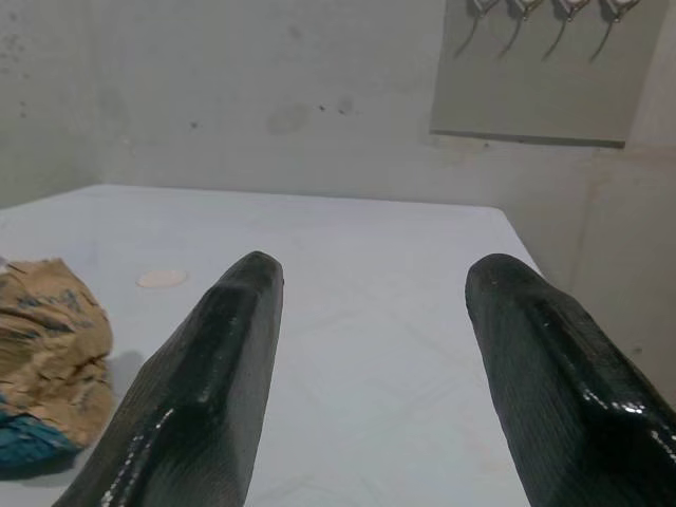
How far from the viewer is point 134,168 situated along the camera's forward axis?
866mm

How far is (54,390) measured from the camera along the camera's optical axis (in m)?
0.226

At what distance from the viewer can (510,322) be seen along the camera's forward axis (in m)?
0.078

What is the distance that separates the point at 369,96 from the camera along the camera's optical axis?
777 mm

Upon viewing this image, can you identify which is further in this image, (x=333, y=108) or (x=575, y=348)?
(x=333, y=108)

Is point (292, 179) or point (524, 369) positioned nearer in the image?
point (524, 369)

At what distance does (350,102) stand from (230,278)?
30.16 inches

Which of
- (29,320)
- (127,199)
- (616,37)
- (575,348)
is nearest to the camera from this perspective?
(575,348)

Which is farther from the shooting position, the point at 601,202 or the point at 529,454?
the point at 601,202

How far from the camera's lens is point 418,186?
0.806 m

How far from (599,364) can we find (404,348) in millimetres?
267

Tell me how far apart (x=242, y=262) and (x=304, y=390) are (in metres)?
0.198

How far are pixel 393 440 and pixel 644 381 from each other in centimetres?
19.6

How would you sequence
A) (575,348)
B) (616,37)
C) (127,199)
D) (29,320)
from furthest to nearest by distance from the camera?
1. (127,199)
2. (616,37)
3. (29,320)
4. (575,348)

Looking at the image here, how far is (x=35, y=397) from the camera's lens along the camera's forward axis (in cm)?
22.1

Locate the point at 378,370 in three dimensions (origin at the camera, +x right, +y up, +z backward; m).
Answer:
(0.027, -0.082, -0.294)

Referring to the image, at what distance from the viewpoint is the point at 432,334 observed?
0.342 meters

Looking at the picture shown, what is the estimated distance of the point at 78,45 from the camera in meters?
0.826

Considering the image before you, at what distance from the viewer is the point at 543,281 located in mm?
84

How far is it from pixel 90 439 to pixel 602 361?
0.236 m

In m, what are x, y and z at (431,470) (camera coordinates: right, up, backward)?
(0.047, -0.112, -0.217)

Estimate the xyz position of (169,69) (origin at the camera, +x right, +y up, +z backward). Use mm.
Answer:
(-330, 353, -828)

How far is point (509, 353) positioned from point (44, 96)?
3.414ft
